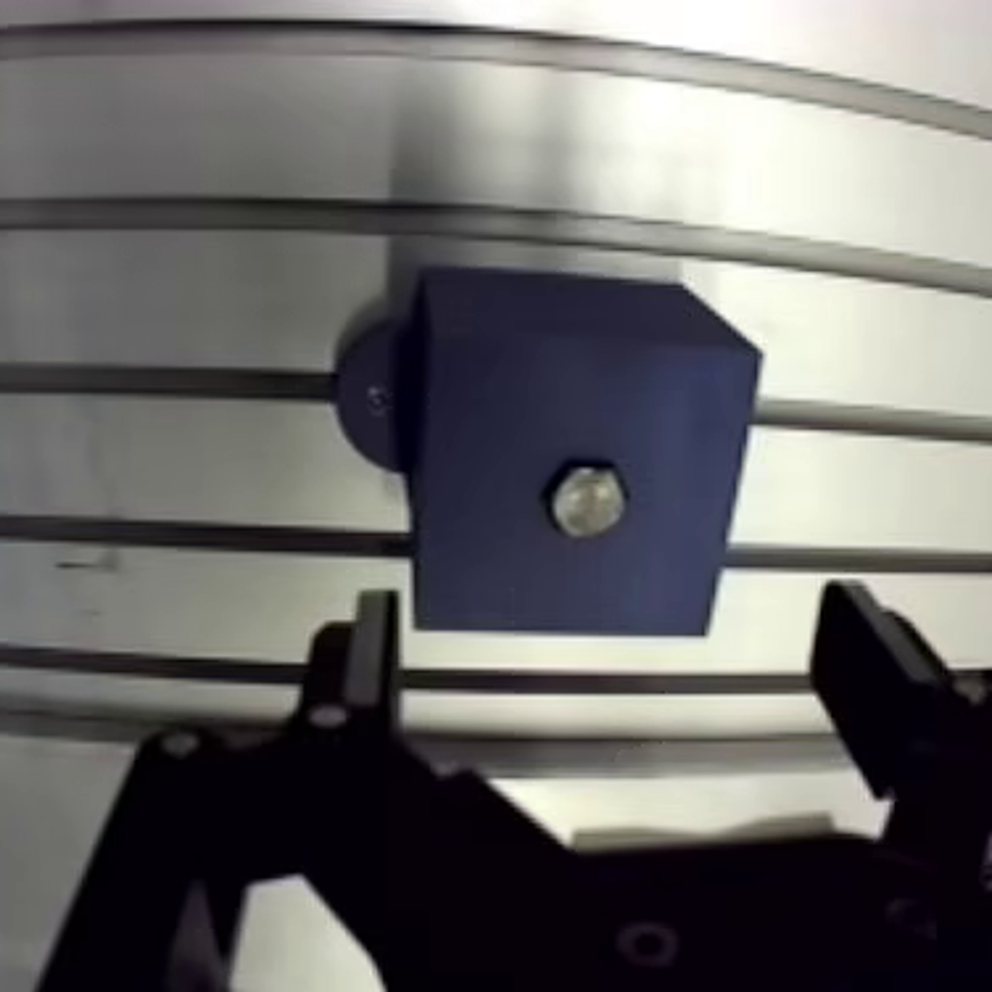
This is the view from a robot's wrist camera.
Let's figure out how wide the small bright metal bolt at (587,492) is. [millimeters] 17
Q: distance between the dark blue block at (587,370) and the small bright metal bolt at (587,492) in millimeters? 28
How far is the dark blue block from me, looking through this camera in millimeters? 219
